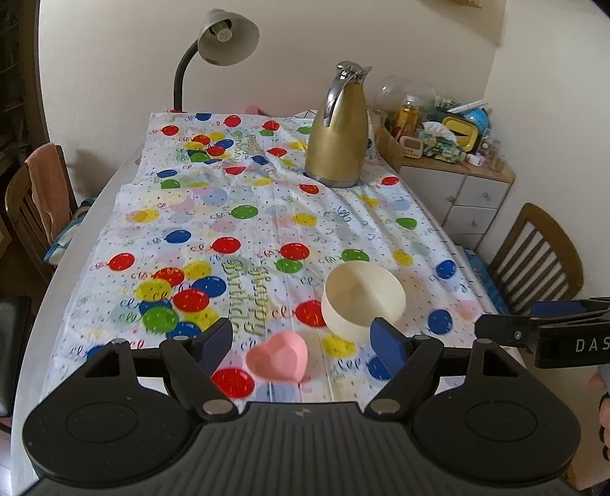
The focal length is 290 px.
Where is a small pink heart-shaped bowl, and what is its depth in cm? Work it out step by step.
Location: (276, 361)
Edges: (245, 355), (308, 357)
Span in the image = √((308 - 245)² + (357 - 355)²) = 63 px
Actual span ≈ 7.2 cm
Depth = focal length × actual span / span in the image = 290 × 7.2 / 63 = 33.1 cm
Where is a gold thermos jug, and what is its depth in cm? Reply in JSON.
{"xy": [337, 130], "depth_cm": 55.6}
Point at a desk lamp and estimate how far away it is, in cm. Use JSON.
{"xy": [225, 38], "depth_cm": 49.1}
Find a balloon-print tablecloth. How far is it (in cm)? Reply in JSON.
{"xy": [244, 229], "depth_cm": 49.4}
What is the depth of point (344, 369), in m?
0.329
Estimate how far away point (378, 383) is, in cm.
31.9
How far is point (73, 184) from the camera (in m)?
0.883
